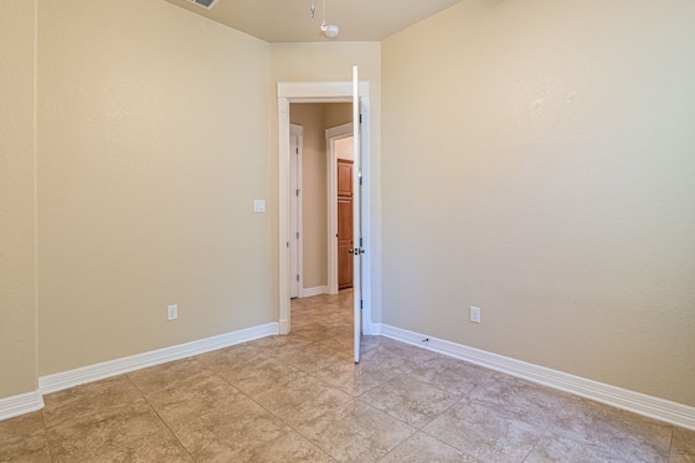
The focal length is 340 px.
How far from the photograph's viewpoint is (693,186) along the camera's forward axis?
1.92 meters

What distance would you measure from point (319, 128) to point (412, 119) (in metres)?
2.40

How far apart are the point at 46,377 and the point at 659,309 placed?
3.96 meters

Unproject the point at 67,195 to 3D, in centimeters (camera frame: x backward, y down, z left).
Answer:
(-241, -26, 199)

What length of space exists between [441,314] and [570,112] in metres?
1.88

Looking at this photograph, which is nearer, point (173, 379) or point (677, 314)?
point (677, 314)

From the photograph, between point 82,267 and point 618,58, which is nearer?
point 618,58

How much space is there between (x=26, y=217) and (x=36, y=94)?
2.73 feet

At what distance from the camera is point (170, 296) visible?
9.61ft

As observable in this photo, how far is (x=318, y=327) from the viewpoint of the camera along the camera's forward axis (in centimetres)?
379

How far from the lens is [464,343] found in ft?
9.65

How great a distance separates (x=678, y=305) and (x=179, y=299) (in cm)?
353

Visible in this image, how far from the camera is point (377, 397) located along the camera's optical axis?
231 cm

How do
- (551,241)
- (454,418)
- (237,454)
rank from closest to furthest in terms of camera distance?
1. (237,454)
2. (454,418)
3. (551,241)

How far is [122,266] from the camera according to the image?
267 cm

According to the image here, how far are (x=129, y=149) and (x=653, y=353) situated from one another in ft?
12.7

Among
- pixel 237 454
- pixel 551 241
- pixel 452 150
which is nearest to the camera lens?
pixel 237 454

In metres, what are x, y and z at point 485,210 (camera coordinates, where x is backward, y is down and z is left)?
(-2.78, -0.17, -1.13)

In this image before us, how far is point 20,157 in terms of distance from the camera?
209cm

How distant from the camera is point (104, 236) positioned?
258 centimetres

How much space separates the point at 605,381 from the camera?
2.25 m

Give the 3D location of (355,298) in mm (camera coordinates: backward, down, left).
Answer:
(-2885, 561, -66)
